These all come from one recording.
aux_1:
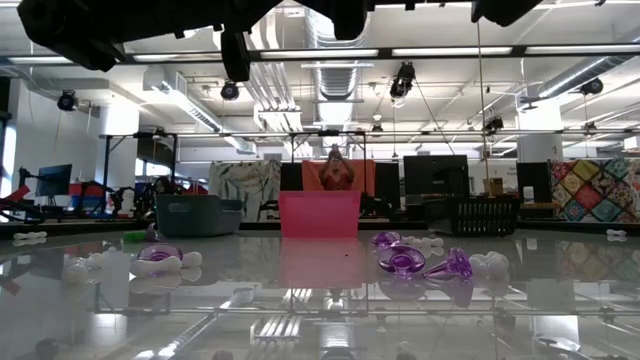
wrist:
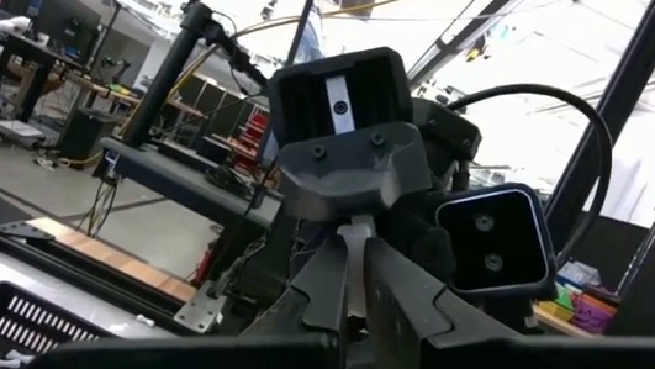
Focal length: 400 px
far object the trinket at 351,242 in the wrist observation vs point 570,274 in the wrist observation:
Point 570,274 in the wrist observation.
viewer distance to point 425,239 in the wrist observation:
0.181m.
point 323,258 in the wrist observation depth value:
0.089m.
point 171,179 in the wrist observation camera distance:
0.927m.
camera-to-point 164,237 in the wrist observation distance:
3.278m.
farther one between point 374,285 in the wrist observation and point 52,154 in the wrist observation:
Point 52,154 in the wrist observation.
